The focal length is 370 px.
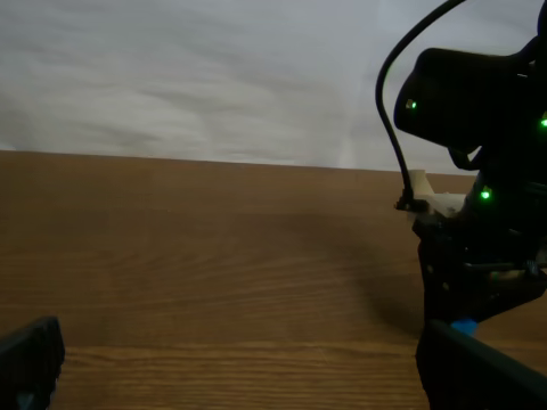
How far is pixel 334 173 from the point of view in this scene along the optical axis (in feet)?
2.163

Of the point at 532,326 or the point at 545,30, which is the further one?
the point at 532,326

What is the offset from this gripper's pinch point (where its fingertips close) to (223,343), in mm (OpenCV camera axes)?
(-32, 80, 211)

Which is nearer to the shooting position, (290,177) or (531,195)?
(531,195)

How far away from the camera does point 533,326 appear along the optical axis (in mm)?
391

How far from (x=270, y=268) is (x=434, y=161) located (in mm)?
454

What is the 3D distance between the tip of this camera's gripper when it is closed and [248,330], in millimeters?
239

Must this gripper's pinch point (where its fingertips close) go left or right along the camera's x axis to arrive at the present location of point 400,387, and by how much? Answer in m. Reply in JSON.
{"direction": "right", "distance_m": 0.109}

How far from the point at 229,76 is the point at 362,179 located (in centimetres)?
28.2

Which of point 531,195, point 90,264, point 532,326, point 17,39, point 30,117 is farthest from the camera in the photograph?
point 30,117

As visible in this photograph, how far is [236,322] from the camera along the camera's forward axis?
1.076ft

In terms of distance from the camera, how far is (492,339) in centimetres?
36.3

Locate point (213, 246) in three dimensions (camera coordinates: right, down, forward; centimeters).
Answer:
(-6.9, 4.8, 42.0)

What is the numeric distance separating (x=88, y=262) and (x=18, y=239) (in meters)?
0.089

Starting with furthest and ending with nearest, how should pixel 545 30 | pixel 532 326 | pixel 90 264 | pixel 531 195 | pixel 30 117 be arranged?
1. pixel 30 117
2. pixel 532 326
3. pixel 90 264
4. pixel 531 195
5. pixel 545 30

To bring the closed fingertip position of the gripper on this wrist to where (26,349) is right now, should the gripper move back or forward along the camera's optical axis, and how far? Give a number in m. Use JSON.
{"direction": "back", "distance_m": 0.017}

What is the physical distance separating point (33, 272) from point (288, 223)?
0.977 feet

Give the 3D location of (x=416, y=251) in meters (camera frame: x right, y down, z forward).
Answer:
(0.177, 0.058, 0.481)

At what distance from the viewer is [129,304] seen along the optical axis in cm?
32.4

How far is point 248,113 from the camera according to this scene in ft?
1.971

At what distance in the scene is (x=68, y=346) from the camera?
27.5cm

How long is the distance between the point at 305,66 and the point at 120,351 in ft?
1.572

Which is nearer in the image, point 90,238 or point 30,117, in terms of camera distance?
point 90,238

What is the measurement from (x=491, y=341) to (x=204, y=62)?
0.494 m

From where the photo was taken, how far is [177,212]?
1.548ft

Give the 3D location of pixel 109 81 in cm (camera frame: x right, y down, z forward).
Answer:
(-24.5, -18.6, 53.2)

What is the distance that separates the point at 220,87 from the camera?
57.1 cm
